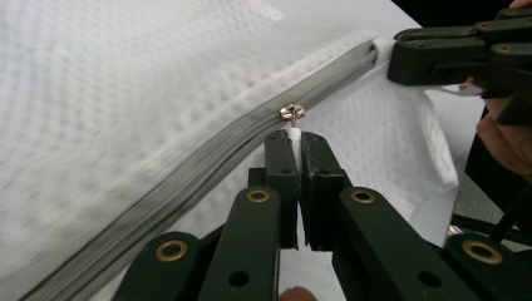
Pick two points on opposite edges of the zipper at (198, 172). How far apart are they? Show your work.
Real size ≈ 1.5 cm
Edges: (188, 159), (211, 188)
Size in pixels = sqrt((211 - 188)^2 + (188 - 159)^2) = 37 px
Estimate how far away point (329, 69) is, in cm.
12.8
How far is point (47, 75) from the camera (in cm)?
12.4
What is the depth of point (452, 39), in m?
0.13
